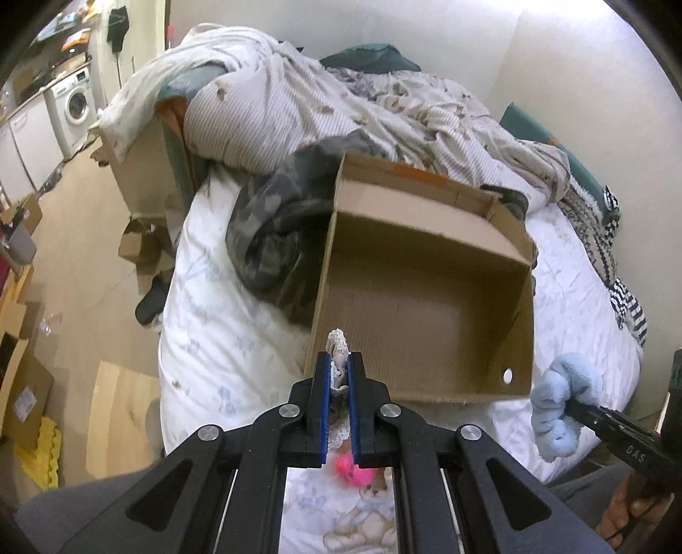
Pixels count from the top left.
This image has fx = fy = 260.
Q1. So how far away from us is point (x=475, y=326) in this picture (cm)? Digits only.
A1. 37.2

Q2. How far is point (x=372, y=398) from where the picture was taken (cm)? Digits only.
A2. 8.4

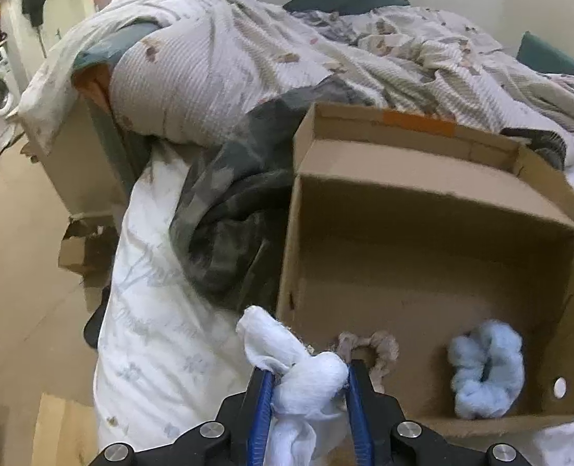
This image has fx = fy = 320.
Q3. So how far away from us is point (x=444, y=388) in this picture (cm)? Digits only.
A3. 25.6

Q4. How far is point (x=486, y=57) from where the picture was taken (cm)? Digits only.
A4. 74.1

